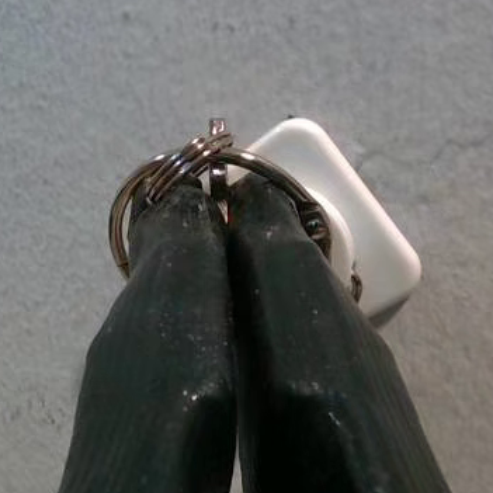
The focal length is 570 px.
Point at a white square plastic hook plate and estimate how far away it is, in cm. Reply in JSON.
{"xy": [368, 242], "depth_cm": 10.4}
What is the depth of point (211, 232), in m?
0.093
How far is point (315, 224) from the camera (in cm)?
10.4
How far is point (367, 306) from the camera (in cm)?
10.8
